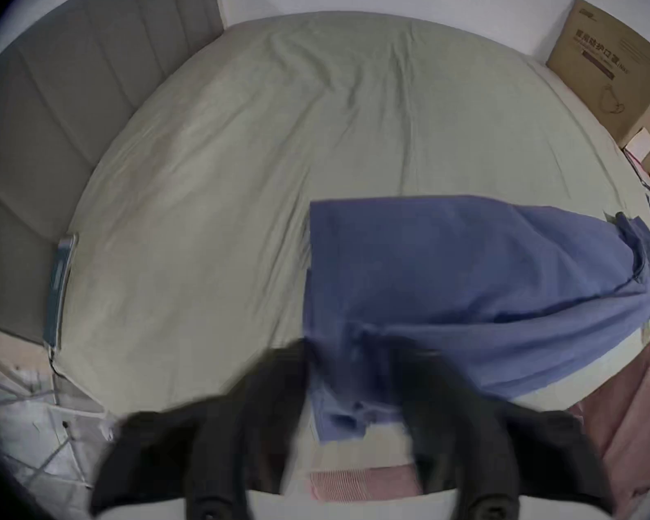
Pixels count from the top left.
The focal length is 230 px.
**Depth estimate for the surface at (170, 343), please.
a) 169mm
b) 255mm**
a

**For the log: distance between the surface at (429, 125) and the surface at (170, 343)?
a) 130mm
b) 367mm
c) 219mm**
b

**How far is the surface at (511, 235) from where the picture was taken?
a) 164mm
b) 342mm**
a

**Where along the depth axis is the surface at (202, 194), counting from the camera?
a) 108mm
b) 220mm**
b

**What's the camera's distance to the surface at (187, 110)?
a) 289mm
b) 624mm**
a

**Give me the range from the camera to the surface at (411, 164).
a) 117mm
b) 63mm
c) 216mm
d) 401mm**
c

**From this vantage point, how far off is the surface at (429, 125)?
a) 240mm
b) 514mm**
a

